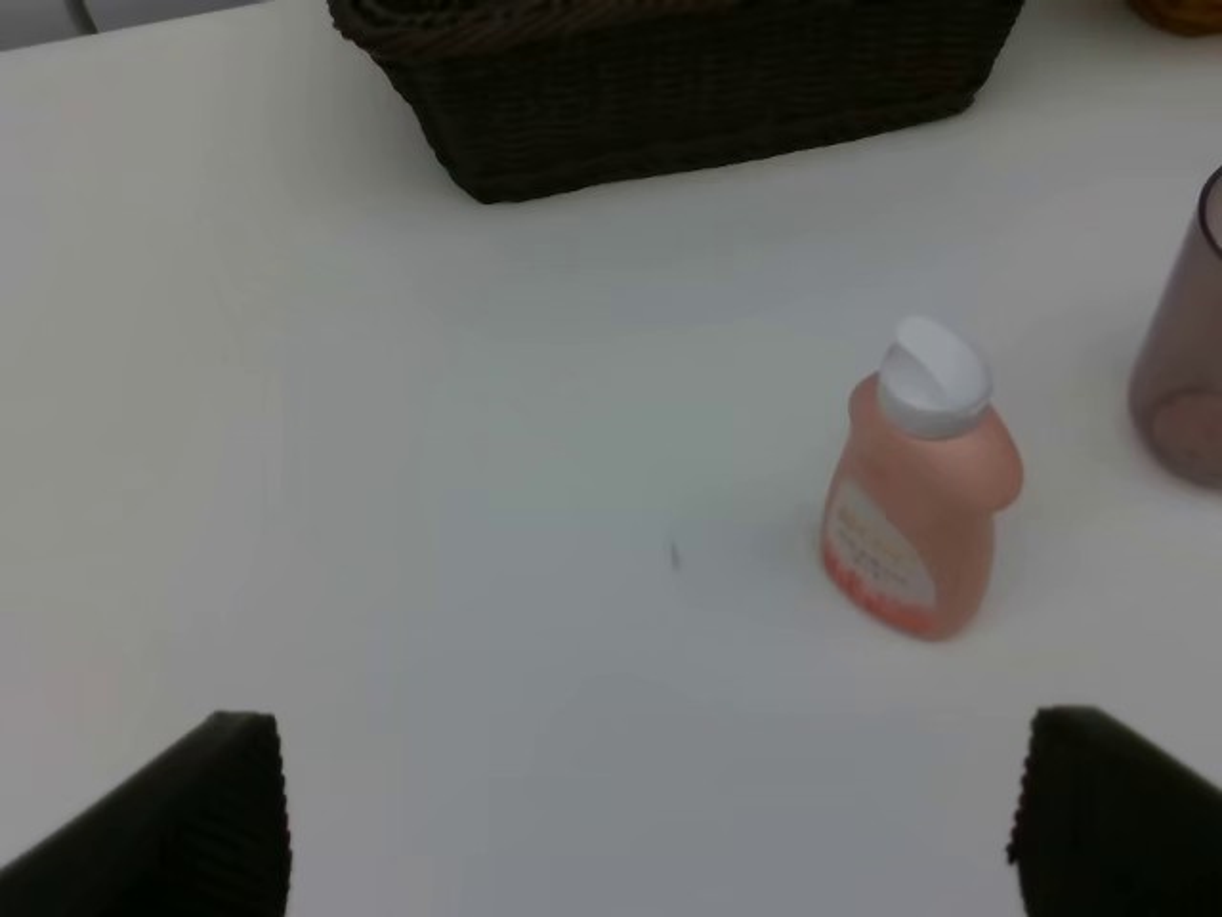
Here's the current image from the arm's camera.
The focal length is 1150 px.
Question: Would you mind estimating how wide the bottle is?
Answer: Roughly 1.8 inches

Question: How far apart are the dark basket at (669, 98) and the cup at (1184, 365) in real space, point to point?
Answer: Roughly 8.5 inches

